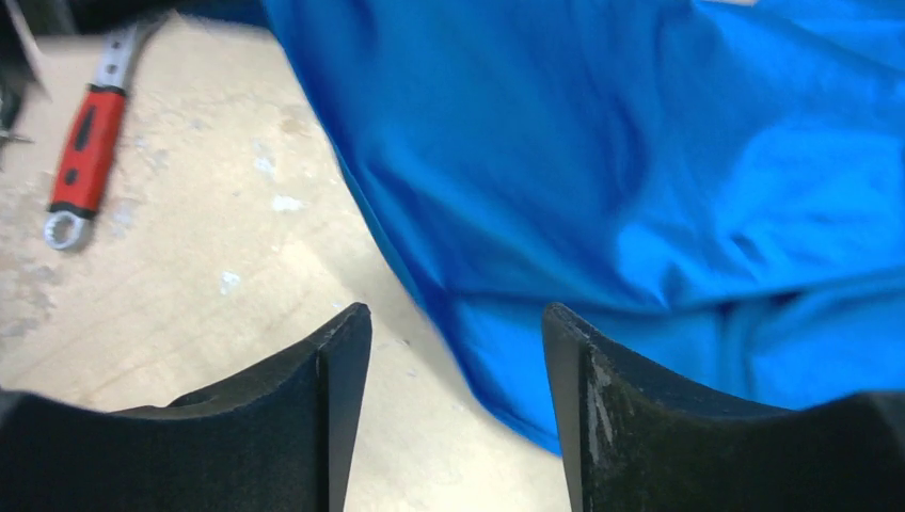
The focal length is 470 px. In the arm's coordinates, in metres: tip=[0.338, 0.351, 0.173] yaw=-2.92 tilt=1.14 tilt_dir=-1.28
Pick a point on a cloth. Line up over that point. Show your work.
Cloth: at (620, 157)
Spot straight below the gripper: (492, 342)
Error right in the picture ~ 0.083 m
Error up in the picture ~ 0.113 m
Picture right, in the arm's axes = (cos(yaw), sin(yaw)) = (cos(-2.92), sin(-2.92)) = (-0.976, -0.220)
Picture up, in the arm's axes = (-sin(yaw), cos(yaw)) = (0.220, -0.976)
Move = error right * picture right + error up * picture up = 0.083 * (-0.976, -0.220) + 0.113 * (0.220, -0.976) = (-0.056, -0.129) m
New position = tip + move = (0.338, 0.351) + (-0.056, -0.129) = (0.282, 0.222) m
Length of the move = sqrt((-0.056)**2 + (-0.129)**2) = 0.141 m
Lined up already (within 0.02 m)? 0.141 >= 0.02, so no
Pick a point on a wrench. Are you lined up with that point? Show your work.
Wrench: at (85, 160)
Spot straight below the gripper: (492, 342)
Error right in the picture ~ -0.311 m
Error up in the picture ~ 0.140 m
Picture right, in the arm's axes = (cos(yaw), sin(yaw)) = (cos(-2.92), sin(-2.92)) = (-0.976, -0.220)
Picture up, in the arm's axes = (-sin(yaw), cos(yaw)) = (0.220, -0.976)
Move = error right * picture right + error up * picture up = -0.311 * (-0.976, -0.220) + 0.140 * (0.220, -0.976) = (0.334, -0.068) m
New position = tip + move = (0.338, 0.351) + (0.334, -0.068) = (0.672, 0.283) m
Length of the move = sqrt(0.334**2 + (-0.068)**2) = 0.341 m
Lined up (within 0.02 m)? 0.341 >= 0.02, so no
